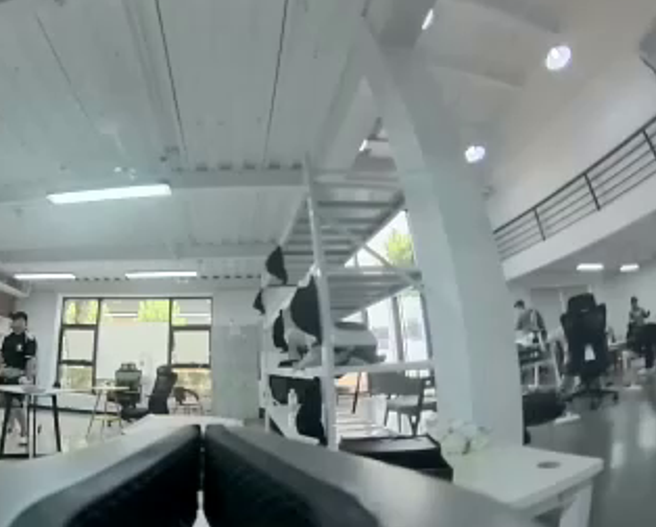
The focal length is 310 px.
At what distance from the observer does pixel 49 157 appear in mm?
2054

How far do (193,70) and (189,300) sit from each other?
4.158 metres

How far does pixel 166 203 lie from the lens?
3.343 m

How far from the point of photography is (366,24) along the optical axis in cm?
172.8

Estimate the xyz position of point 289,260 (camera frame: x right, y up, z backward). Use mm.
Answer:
(-294, 25, -2468)

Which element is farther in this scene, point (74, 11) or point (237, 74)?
point (237, 74)

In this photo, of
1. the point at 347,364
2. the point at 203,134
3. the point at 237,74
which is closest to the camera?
the point at 347,364

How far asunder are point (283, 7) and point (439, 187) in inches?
54.18

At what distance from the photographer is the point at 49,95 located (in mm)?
1515

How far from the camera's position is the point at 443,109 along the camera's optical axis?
1.536 metres

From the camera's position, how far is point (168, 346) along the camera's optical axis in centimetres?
462.7

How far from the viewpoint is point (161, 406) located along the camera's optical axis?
3.549 metres

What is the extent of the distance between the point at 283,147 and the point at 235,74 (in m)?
0.948

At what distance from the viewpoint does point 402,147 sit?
1.546 meters

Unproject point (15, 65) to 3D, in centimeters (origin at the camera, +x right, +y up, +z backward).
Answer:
(-194.1, 141.9, -119.0)

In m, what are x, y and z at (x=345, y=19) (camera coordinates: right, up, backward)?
(0.215, 1.505, -1.766)

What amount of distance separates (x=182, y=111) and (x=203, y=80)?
0.355m

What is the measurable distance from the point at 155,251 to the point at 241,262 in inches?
60.00

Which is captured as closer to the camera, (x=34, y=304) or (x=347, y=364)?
(x=347, y=364)

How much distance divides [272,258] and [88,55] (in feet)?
6.121

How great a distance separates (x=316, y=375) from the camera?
131.4 cm

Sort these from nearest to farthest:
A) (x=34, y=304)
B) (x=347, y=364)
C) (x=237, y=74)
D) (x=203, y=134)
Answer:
(x=347, y=364) < (x=237, y=74) < (x=203, y=134) < (x=34, y=304)

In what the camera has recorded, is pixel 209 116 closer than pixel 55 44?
No
